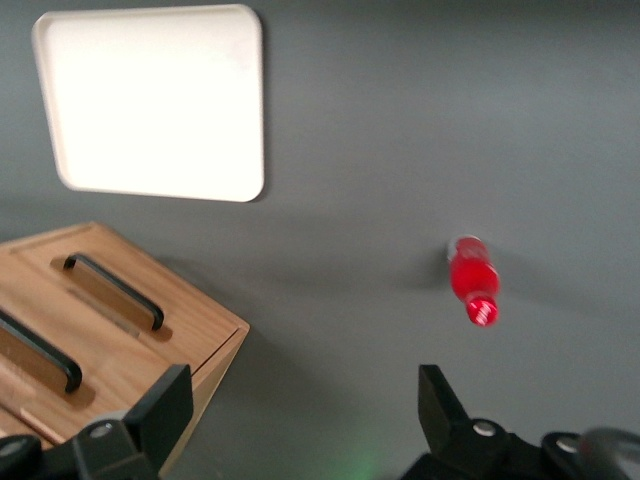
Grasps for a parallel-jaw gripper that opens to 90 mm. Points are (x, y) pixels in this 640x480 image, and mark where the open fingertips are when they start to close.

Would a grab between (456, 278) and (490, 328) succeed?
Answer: Yes

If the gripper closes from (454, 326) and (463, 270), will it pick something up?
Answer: No

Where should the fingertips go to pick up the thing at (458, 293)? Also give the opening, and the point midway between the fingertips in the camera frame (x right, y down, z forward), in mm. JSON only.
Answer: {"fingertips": [[442, 299], [516, 293]], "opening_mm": 71, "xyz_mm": [158, 58, 393]}

